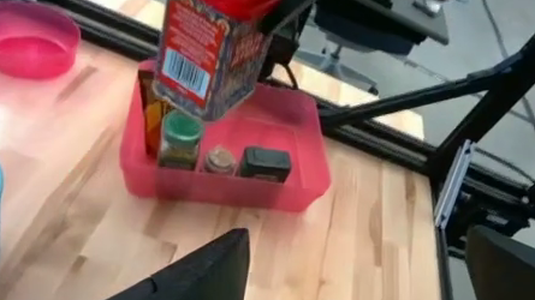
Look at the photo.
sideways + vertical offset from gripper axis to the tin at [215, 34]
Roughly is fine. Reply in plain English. The gripper should go 7 centimeters left and 6 centimeters up.
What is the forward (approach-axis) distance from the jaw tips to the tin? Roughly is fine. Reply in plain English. 12 centimeters forward.
